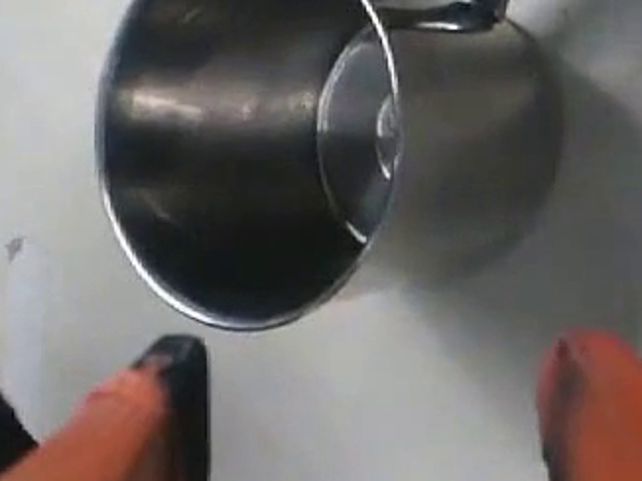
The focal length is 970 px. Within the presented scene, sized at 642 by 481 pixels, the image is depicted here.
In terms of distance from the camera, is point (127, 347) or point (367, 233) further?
point (127, 347)

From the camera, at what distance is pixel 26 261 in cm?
36.0

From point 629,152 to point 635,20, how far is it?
0.105 feet

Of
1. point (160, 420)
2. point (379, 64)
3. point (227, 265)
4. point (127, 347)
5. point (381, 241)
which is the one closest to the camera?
point (160, 420)

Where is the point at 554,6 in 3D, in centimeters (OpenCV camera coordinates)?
(5.9, -5.9, 23.8)

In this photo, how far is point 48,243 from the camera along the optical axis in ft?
1.158

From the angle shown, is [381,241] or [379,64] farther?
[379,64]

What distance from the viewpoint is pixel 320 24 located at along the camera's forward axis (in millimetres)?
253

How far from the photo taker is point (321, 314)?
0.932 feet

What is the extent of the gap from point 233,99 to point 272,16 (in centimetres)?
2.4

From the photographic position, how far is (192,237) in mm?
226

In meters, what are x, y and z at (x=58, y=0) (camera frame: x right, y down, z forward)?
(-0.094, -0.086, 0.349)

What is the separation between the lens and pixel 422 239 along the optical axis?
19.5 centimetres

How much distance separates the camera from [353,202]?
272 mm

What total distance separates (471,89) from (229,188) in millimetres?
71

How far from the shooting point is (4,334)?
0.366 metres

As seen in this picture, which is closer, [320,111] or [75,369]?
[320,111]

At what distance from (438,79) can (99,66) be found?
0.178 metres

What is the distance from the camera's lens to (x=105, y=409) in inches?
3.83

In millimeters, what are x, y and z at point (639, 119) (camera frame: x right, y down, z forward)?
(76, -29, 226)

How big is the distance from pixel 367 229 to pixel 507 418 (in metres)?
0.062

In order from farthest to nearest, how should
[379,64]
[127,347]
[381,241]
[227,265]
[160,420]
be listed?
[127,347]
[379,64]
[227,265]
[381,241]
[160,420]
